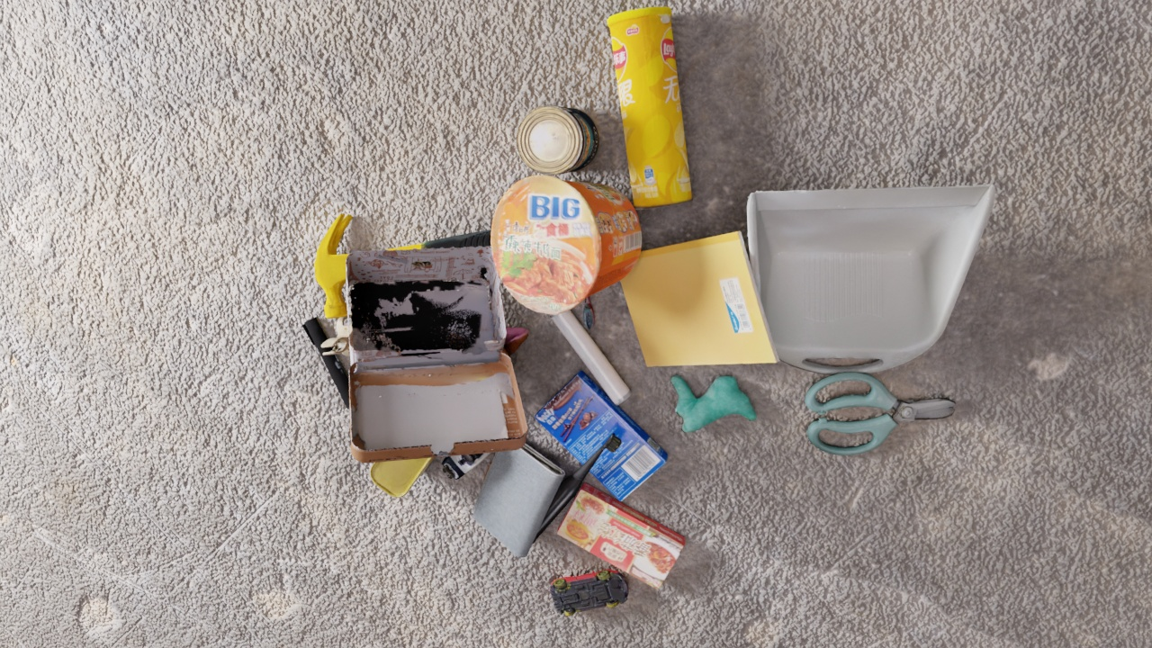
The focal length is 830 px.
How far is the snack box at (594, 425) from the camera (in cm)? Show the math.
Endpoints: (557, 393), (646, 480)
Real span ~ 15.8 cm
Span in the image = sqrt((646 - 557)**2 + (480 - 393)**2) = 124 px
Depth = focal length * real span / span in the image = 830 * 15.8 / 124 = 105.8 cm
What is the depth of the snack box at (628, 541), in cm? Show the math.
Endpoints: (569, 508), (674, 565)
Real span ~ 15.6 cm
Span in the image = sqrt((674 - 569)**2 + (565 - 508)**2) = 119 px
Depth = focal length * real span / span in the image = 830 * 15.6 / 119 = 108.8 cm
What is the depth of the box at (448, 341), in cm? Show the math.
Endpoints: (437, 248), (437, 455)
Real span ~ 22.9 cm
Span in the image = 455 - 248 = 207 px
Depth = focal length * real span / span in the image = 830 * 22.9 / 207 = 91.8 cm
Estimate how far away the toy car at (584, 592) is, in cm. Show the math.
Endpoints: (551, 598), (628, 584)
Real span ~ 10.4 cm
Span in the image = sqrt((628 - 551)**2 + (598 - 584)**2) = 78 px
Depth = focal length * real span / span in the image = 830 * 10.4 / 78 = 110.7 cm
